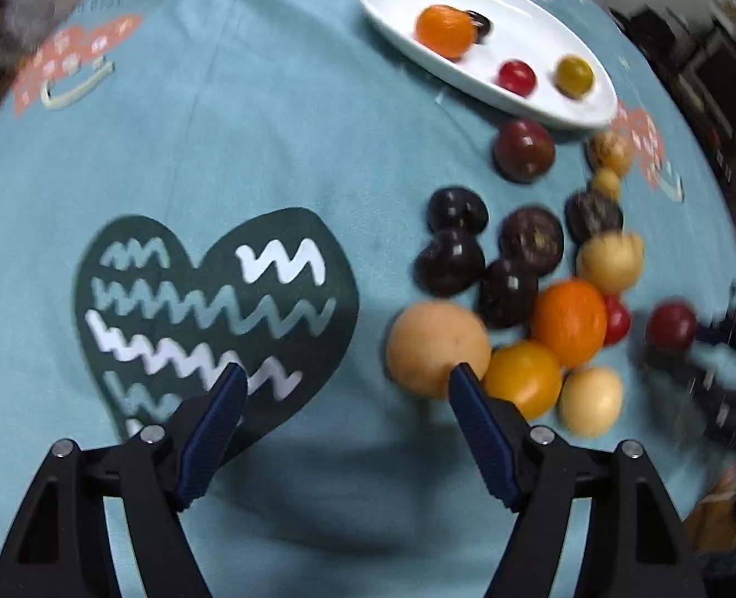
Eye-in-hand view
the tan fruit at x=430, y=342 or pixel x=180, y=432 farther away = tan fruit at x=430, y=342
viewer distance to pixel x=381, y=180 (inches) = 6.8
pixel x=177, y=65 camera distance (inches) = 6.7
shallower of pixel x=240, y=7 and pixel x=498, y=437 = pixel x=498, y=437
